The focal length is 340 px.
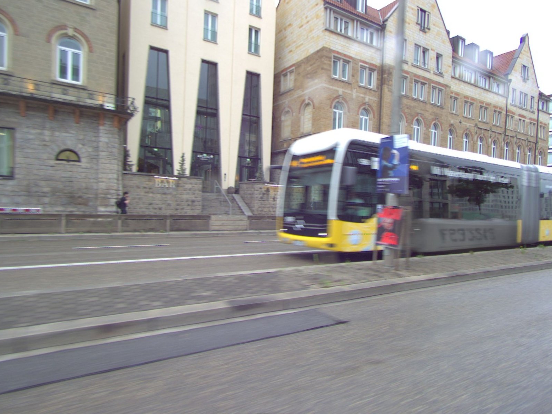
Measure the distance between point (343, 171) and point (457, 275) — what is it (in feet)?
12.1

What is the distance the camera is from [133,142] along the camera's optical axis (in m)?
23.2

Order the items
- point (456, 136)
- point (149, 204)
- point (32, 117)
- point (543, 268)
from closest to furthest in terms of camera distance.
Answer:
1. point (543, 268)
2. point (32, 117)
3. point (149, 204)
4. point (456, 136)

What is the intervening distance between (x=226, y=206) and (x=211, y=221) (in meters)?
6.29

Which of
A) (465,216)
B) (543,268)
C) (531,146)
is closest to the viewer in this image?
(543,268)

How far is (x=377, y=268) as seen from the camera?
7.00 meters

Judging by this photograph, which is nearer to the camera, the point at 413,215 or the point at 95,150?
the point at 413,215

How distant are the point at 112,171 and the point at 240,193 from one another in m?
9.57

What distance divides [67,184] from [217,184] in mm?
11757

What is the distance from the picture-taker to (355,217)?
8.84 metres

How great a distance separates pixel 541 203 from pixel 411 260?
34.2ft

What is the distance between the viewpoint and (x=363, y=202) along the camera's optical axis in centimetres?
901

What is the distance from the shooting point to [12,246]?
402 inches

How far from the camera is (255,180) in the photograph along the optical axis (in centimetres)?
2332

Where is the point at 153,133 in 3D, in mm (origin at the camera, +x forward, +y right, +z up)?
(24159, -8860, 5053)

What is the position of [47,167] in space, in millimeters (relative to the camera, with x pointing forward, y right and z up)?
(16340, -11268, 1853)

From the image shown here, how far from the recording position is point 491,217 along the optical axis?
40.9ft

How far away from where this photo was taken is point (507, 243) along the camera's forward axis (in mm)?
13106

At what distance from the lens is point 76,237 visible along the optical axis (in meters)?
13.1

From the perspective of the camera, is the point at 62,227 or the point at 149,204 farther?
the point at 149,204

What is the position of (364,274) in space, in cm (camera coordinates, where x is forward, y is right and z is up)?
(651, 168, -123)

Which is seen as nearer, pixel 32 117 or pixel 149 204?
pixel 32 117

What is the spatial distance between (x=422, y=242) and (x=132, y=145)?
19852 mm
